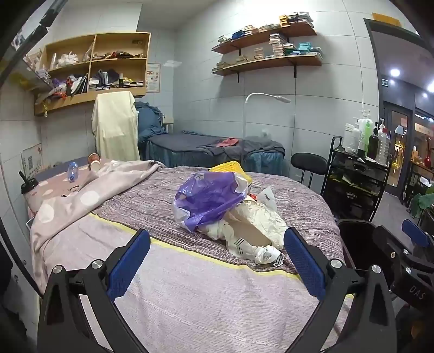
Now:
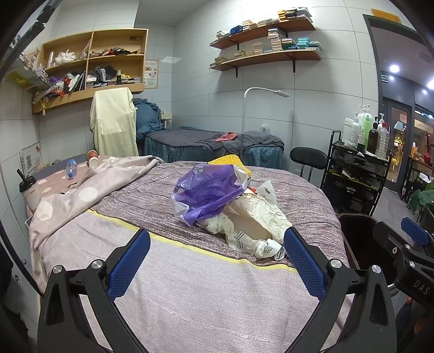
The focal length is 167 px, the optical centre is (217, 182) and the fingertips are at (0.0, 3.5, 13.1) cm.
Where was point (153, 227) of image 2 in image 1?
[154, 232]
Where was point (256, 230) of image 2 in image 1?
[255, 237]
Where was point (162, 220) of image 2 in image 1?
[163, 226]
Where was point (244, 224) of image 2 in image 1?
[244, 231]
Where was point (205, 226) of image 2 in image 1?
[205, 232]
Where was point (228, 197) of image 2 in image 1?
[229, 204]
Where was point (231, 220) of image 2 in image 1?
[231, 226]
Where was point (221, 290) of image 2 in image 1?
[220, 295]
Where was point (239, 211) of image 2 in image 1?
[240, 218]
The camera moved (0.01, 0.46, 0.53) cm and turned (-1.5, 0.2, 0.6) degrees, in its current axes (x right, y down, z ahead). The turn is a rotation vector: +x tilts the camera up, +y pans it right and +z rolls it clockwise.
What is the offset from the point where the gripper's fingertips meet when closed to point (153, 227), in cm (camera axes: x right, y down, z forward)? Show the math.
Same point in image 1: (154, 232)
Lens distortion: small
Without the rotation = (154, 232) rotated by (1.5, -0.2, -0.6) degrees = (154, 228)
Parallax in x = 154 - 153 = 1 px, too small to triangulate
Estimated depth ≈ 30.1 cm
Right of the camera ≈ -12.6 cm
Down from the camera ≈ 8.8 cm
From the fingertips = (right, down, depth) - fingertips = (-12.6, 8.8, 30.1) - (0.0, 3.5, 13.1) = (-12.6, 5.3, 17.0) cm
Between the fingers? no
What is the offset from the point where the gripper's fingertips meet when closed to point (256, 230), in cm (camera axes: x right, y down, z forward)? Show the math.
Same point in image 1: (255, 237)
Lens distortion: small
Without the rotation = (255, 237) rotated by (1.5, -0.2, -0.6) degrees = (255, 232)
Parallax in y = 232 - 230 = 2 px, too small to triangulate
Estimated depth ≈ 26.8 cm
Right of the camera ≈ 6.4 cm
Down from the camera ≈ 8.2 cm
From the fingertips = (right, down, depth) - fingertips = (6.4, 8.2, 26.8) - (0.0, 3.5, 13.1) = (6.4, 4.7, 13.7) cm
Between the fingers? no
